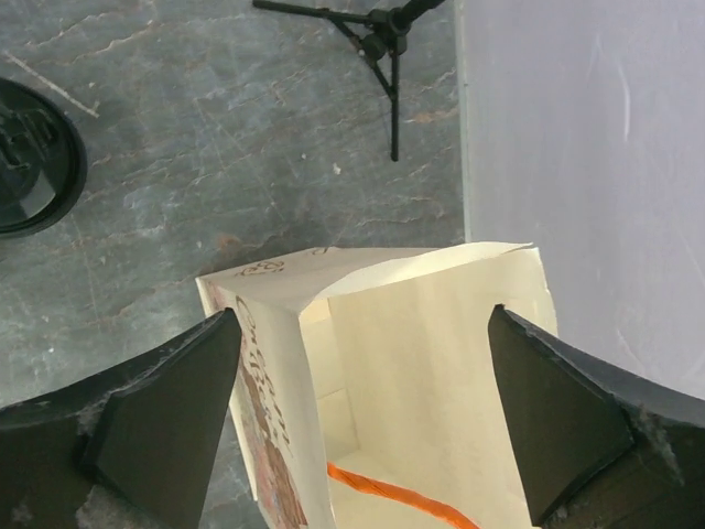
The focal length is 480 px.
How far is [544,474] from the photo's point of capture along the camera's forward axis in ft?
0.328

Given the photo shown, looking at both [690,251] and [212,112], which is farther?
[212,112]

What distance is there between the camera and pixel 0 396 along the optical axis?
1.150 feet

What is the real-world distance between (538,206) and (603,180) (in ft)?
0.247

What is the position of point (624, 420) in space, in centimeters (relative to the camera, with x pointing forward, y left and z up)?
(6.8, -4.0, -2.3)

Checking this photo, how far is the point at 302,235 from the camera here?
1.457 feet

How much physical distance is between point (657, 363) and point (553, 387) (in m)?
0.361

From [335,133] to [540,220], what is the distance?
223 millimetres

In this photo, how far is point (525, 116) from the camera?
48.1 cm

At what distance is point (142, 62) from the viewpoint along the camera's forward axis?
38.2 cm

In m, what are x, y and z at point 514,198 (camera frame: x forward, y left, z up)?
(0.504, -0.174, 0.070)

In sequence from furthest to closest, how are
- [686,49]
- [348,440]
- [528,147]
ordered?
[528,147] > [348,440] > [686,49]

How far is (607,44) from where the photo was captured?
39.6 centimetres

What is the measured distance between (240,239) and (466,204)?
0.823ft

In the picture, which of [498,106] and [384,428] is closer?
[384,428]

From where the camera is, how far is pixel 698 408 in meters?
0.072

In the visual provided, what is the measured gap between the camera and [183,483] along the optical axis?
102mm

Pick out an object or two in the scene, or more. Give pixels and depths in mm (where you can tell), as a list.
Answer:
- paper bag (422, 364)
- microphone stand (389, 44): 406 mm
